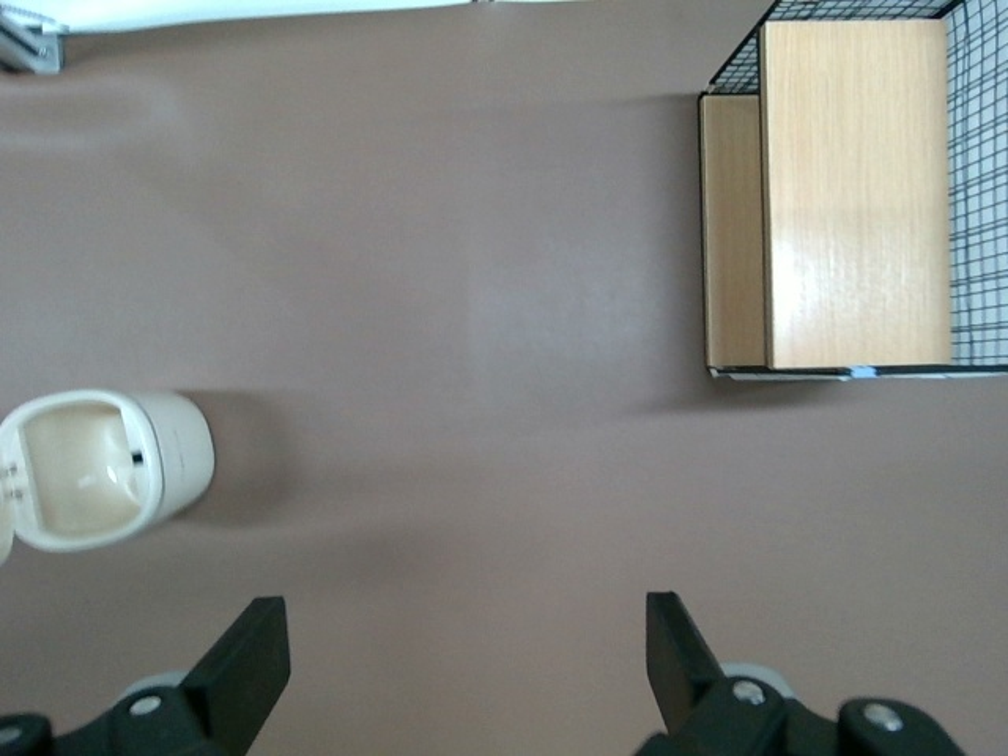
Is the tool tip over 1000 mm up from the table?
No

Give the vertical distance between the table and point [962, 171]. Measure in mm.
It's 169 mm up.

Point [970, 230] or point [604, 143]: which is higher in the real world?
Point [970, 230] is higher.

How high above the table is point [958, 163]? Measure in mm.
It's 165 mm up.

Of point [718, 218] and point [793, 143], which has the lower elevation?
Point [718, 218] is lower.

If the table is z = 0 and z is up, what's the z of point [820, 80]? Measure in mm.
Its height is 159 mm.

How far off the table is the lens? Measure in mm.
The camera is at 649 mm.

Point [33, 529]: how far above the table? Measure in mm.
It's 140 mm up.

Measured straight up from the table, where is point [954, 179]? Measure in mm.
Its height is 162 mm.

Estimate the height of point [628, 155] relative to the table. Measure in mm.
It's 0 mm up.

